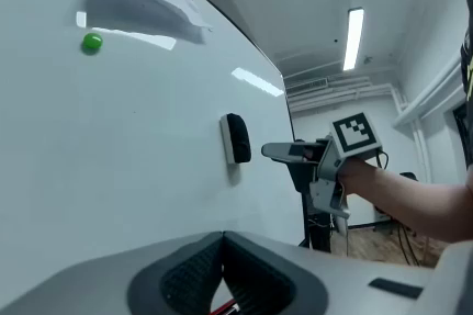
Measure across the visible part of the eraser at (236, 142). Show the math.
True span ≈ 10.9 cm
Edge pixels: (231, 114), (240, 163)
Span in the image = √((240 − 231)² + (163 − 114)²) = 50 px
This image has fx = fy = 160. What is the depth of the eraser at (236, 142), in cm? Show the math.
Depth = focal length × true span ÷ span in the image = 160 × 10.9 ÷ 50 = 34.9 cm
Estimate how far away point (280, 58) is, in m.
2.99
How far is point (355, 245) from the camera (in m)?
1.85
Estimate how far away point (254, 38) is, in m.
2.58
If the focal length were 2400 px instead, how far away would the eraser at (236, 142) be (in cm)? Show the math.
Depth = focal length × true span ÷ span in the image = 2400 × 10.9 ÷ 50 = 523.2 cm
